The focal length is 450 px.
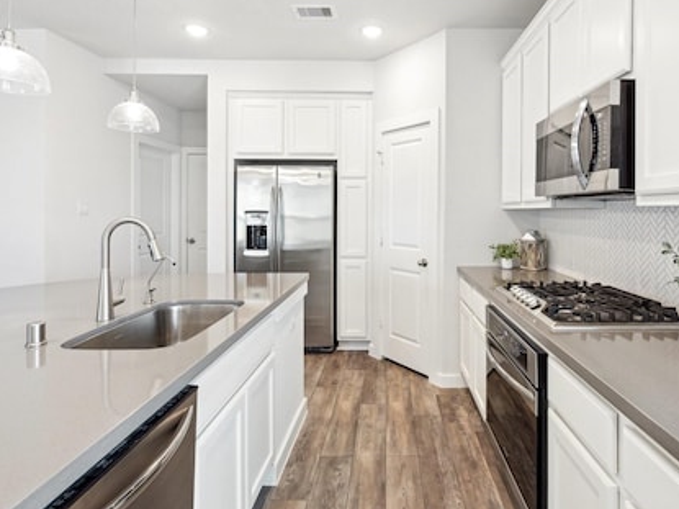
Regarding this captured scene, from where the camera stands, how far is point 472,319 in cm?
278

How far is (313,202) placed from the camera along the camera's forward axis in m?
4.22

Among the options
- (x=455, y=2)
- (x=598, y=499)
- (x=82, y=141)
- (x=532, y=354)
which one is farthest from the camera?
(x=82, y=141)

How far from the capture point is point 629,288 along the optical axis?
80.5 inches

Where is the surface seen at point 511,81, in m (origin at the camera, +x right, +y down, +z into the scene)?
(1.19, -1.19, 2.88)

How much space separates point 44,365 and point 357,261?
3.20 meters

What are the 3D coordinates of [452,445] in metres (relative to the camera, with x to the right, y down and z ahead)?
(0.64, 1.05, 2.52)

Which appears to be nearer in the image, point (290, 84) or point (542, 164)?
point (542, 164)

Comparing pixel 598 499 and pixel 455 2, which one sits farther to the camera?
pixel 455 2

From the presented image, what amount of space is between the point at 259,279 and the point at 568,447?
6.03ft

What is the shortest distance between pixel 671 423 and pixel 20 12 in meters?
4.42

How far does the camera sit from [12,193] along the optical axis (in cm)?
379

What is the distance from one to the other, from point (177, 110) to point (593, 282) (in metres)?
5.26

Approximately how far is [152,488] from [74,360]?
0.42m

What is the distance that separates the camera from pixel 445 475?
2.24 m

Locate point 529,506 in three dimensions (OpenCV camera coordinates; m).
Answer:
(0.71, 0.92, 1.66)

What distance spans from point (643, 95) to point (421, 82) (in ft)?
7.84

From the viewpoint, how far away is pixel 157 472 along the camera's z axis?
3.36ft

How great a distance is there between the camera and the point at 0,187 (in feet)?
12.4

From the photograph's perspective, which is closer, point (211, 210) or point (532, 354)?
point (532, 354)

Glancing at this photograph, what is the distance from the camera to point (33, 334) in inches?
54.5

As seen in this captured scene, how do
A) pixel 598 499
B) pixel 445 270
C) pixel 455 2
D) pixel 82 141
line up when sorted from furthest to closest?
1. pixel 82 141
2. pixel 445 270
3. pixel 455 2
4. pixel 598 499

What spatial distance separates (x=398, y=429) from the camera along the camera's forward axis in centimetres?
274
